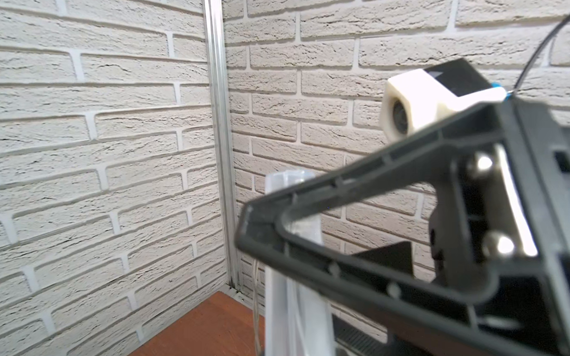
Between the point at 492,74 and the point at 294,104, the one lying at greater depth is the point at 294,104.
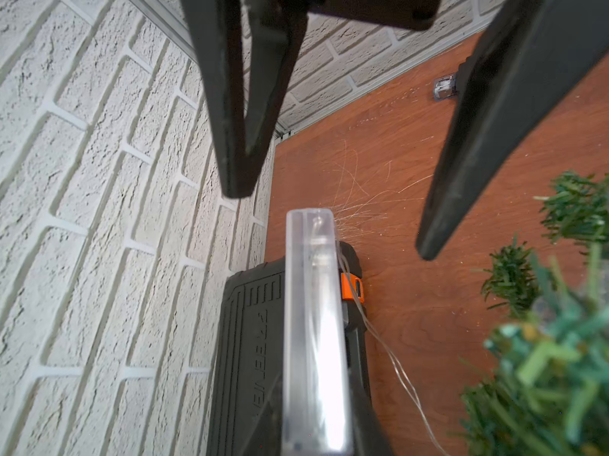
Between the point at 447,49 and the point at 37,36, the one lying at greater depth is the point at 447,49.
